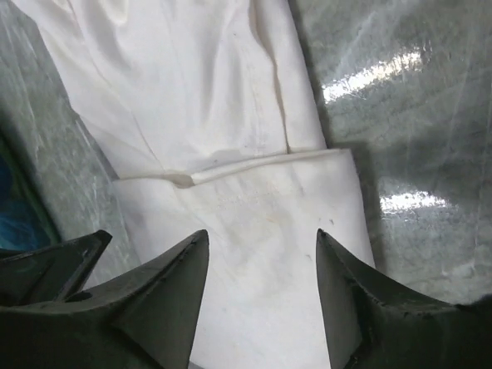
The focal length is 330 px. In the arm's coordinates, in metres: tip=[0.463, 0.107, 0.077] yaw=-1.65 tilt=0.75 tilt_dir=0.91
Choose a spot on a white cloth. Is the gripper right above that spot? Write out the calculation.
White cloth: pixel (191, 91)
Where the gripper would land: (315, 199)
Error right in the picture ≈ -0.101 m
Error up in the picture ≈ 0.047 m
Picture right, in the arm's axes = (cos(yaw), sin(yaw)) = (cos(-1.65), sin(-1.65)) = (-0.079, -0.997)
Picture up, in the arm's axes = (-sin(yaw), cos(yaw)) = (0.997, -0.079)
Move = error right · picture right + error up · picture up = -0.101 · (-0.079, -0.997) + 0.047 · (0.997, -0.079) = (0.055, 0.097) m
Target = tip + move = (0.463, 0.107) + (0.055, 0.097) = (0.518, 0.204) m
Distance to move = √(0.055² + 0.097²) = 0.112 m
Lined up (within 0.02 m)? 0.112 ≥ 0.02, so no
